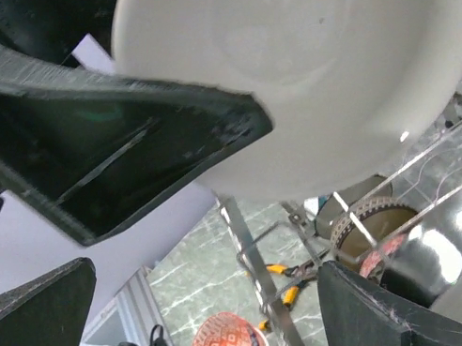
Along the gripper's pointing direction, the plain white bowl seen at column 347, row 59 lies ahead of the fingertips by 7.1 cm.
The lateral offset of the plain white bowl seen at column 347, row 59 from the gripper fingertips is 5.6 cm to the right.
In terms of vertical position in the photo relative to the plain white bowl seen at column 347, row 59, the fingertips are further down.
